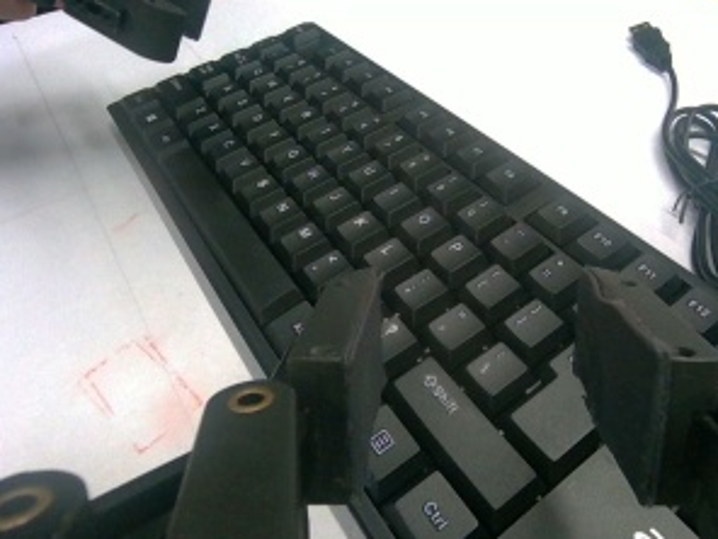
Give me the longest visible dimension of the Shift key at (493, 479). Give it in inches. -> Roughly 1.9 in.
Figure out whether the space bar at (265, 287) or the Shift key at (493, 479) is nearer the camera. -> The nearer one is the Shift key.
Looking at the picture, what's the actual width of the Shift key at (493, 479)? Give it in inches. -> 0.7 in or so.
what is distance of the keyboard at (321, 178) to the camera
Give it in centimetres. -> The keyboard at (321, 178) sits about 21.5 cm away.
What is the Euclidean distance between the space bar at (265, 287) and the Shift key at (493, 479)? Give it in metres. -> It's about 0.100 m.
